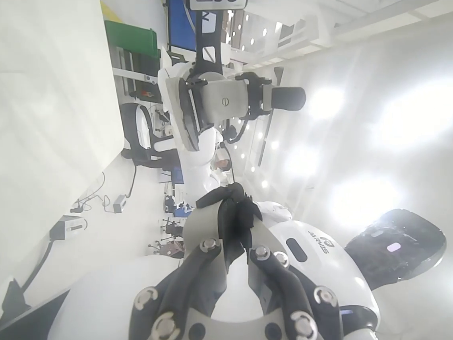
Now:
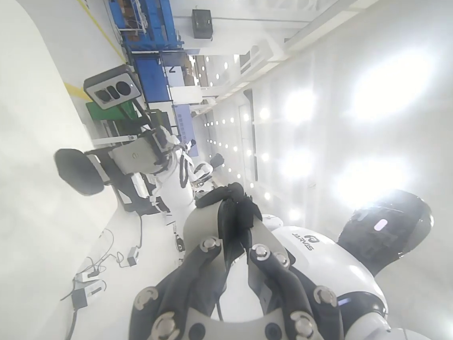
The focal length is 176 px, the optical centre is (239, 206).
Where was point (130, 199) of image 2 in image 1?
[130, 145]
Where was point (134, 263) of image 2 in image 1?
[119, 211]
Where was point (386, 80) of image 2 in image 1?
[420, 104]
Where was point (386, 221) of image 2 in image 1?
[399, 245]
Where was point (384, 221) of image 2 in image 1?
[398, 244]
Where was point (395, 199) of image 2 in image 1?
[415, 226]
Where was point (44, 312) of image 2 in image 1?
[30, 241]
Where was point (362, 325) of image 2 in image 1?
[355, 339]
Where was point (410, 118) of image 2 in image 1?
[427, 150]
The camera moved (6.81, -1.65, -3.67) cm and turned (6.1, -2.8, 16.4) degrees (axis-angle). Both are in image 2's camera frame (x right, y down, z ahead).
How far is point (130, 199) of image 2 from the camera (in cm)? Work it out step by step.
Same point in image 1: (130, 145)
Lens distortion: small
Corrected for the turn = (130, 145) rotated by (-6.1, 2.8, -16.4) degrees = (134, 197)
Parallax in x = 134 - 130 = 4 px, too small to triangulate
Depth ≈ 245.1 cm
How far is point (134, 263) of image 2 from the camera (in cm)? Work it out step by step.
Same point in image 1: (119, 211)
Lens distortion: small
Corrected for the turn = (119, 211) rotated by (-6.1, 2.8, -16.4) degrees = (138, 261)
Parallax in x = 138 - 134 = 4 px, too small to triangulate
Depth ≈ 229.9 cm
